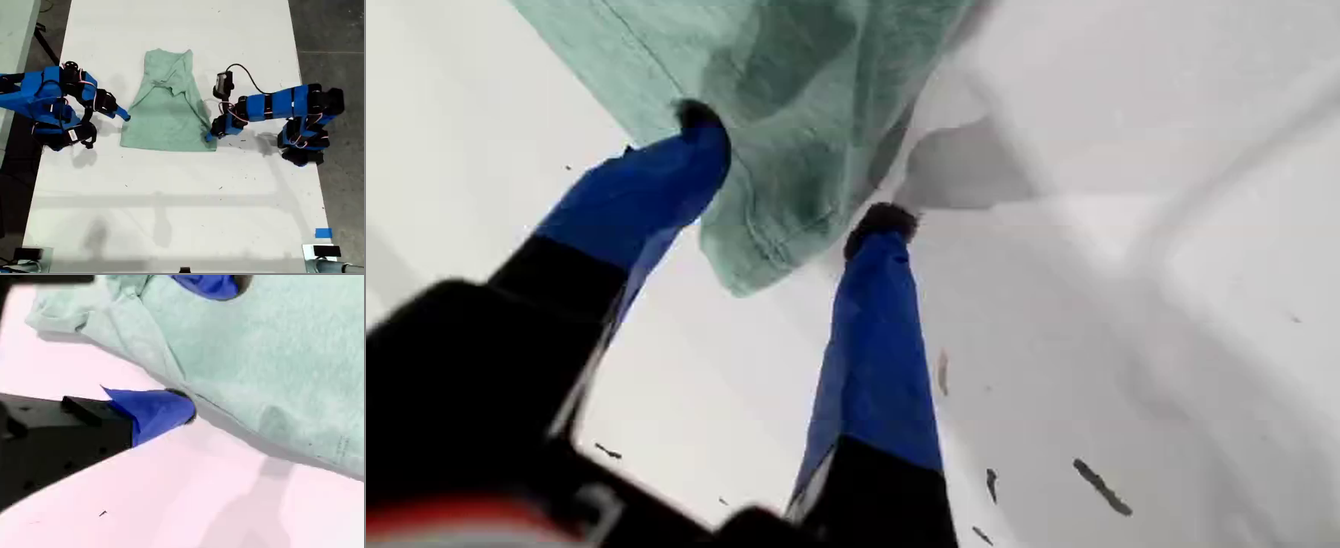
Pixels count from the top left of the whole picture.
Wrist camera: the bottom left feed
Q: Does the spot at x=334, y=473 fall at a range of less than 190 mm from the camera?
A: Yep.
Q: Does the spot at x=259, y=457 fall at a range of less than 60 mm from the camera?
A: Nope.
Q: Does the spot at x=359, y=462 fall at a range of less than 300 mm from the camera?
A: Yep.
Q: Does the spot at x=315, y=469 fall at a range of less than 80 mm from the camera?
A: Nope.
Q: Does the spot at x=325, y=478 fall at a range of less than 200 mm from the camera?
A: Yep.
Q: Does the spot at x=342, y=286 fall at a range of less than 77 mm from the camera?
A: Nope.
